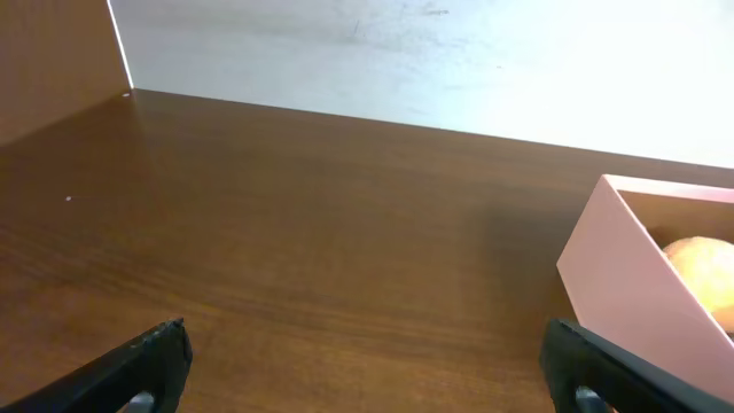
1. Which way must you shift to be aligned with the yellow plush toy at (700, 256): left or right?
Pretty sure it's right.
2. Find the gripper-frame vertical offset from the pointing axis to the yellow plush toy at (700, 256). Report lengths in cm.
Move 7.3 centimeters down.
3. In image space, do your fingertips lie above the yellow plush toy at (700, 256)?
No.
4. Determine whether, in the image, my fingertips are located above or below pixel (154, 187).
The fingertips appear below pixel (154, 187) in the image.
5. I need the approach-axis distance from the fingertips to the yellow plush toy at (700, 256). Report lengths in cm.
14.7 centimeters forward.
